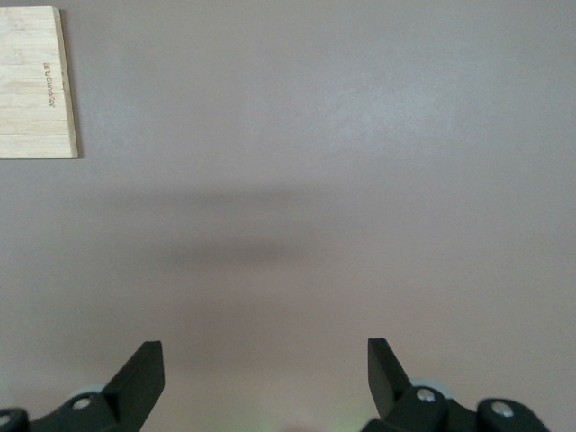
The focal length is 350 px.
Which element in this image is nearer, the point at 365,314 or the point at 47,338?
the point at 365,314

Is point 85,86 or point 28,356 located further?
point 28,356

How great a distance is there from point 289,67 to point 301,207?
225 millimetres

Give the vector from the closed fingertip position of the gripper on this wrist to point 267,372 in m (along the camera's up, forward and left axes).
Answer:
(-0.237, 0.501, 0.032)

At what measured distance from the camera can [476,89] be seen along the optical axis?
52.9cm

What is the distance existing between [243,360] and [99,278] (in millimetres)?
314

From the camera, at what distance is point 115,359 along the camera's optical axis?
68.8 centimetres

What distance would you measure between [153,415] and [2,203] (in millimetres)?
505

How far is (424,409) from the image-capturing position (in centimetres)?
9.8

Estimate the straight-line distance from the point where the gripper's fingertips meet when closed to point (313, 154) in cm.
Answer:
44.1

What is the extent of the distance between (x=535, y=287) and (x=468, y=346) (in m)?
0.152

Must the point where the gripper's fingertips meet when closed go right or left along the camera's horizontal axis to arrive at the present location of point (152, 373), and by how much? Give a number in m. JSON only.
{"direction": "left", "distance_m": 0.046}

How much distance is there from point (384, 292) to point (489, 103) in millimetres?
347

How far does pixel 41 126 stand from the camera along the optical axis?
583 mm

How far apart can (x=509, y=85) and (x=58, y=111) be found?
72.1cm

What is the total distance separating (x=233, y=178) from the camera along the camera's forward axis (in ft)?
1.937

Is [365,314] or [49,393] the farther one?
[49,393]

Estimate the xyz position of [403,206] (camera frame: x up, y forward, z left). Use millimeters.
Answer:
(18, 576, -188)

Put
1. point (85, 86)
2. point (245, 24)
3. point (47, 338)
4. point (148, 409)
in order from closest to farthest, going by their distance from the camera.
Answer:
point (148, 409) < point (245, 24) < point (85, 86) < point (47, 338)

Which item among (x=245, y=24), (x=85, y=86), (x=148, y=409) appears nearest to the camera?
(x=148, y=409)

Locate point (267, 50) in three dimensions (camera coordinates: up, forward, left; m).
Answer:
(0.261, 0.543, 0.035)

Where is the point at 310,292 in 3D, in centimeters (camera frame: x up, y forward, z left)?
(-13.5, 62.3, -3.5)

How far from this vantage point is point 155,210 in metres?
0.615

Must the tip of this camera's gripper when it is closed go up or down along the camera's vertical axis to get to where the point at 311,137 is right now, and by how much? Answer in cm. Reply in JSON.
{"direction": "up", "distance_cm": 19.0}

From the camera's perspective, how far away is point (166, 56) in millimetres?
557

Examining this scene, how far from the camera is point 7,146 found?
596 mm

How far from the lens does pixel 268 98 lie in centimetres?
55.8
